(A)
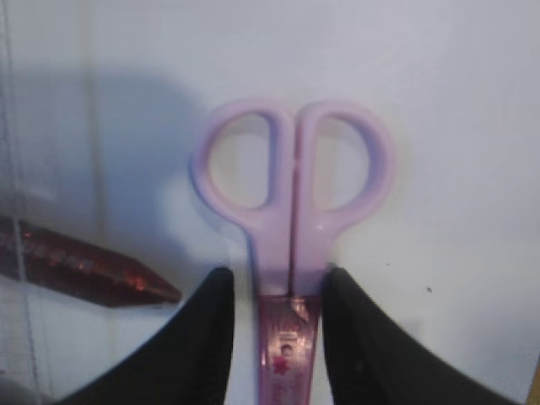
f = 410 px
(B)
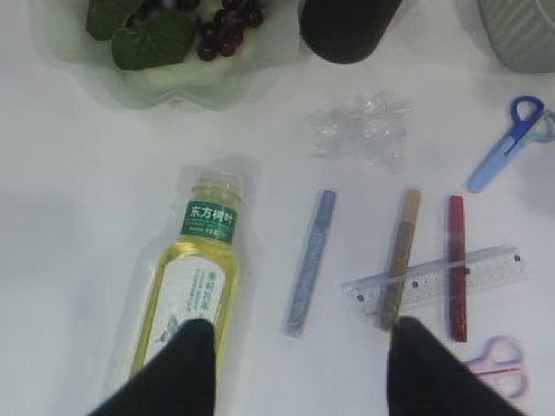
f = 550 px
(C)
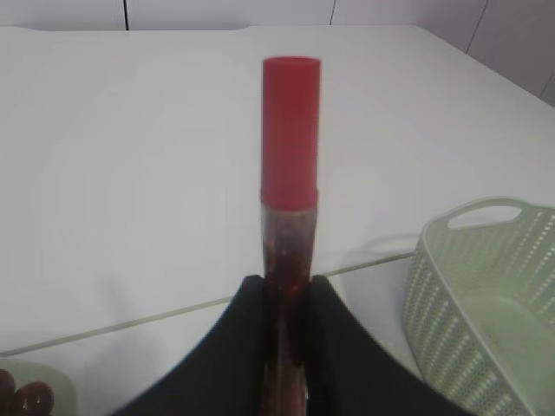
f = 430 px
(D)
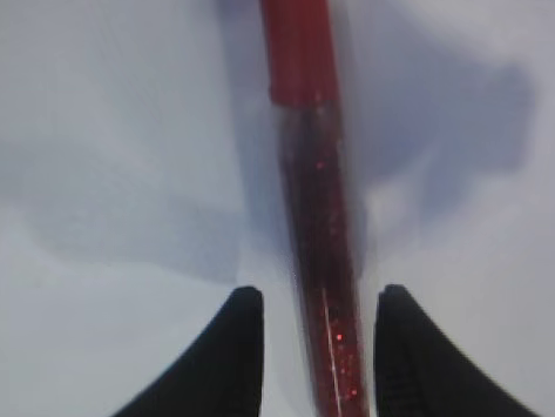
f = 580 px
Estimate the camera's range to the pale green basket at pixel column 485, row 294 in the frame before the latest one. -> 36.9 centimeters
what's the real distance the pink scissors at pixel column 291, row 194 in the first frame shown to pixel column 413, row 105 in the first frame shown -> 3.7 centimeters
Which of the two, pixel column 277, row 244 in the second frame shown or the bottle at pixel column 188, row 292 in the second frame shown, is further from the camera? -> Pixel column 277, row 244 in the second frame shown
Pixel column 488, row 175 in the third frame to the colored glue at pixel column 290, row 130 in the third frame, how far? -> 50.1 centimeters
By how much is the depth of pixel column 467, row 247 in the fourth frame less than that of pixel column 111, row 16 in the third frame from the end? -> 31.6 centimeters
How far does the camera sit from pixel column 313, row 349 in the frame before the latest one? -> 9.7 centimeters
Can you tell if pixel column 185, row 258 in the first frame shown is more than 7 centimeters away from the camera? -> Yes
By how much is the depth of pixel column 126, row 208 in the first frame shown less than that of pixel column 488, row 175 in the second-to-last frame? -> 41.7 centimeters
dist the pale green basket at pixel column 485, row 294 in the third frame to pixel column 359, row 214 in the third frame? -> 13.4 centimeters
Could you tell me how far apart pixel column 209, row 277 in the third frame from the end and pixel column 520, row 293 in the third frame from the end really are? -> 28.5 centimeters
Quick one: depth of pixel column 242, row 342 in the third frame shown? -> 8.3 centimeters
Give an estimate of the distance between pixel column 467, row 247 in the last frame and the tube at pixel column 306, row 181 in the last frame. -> 4.4 centimeters
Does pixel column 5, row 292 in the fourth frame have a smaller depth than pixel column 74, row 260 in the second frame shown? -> Yes
